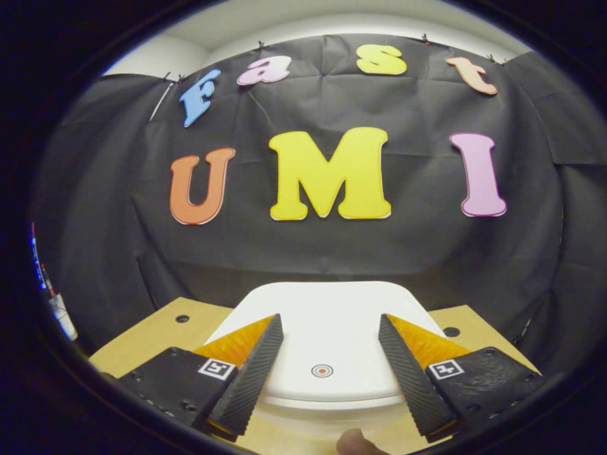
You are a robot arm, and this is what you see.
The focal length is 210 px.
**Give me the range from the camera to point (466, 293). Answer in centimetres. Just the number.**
47.8

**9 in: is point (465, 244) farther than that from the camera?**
Yes.

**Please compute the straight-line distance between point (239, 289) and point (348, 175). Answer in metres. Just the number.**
0.550

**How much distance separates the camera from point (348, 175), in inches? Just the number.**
21.2

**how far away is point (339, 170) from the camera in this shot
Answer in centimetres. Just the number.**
54.4

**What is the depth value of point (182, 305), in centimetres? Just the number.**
67.3

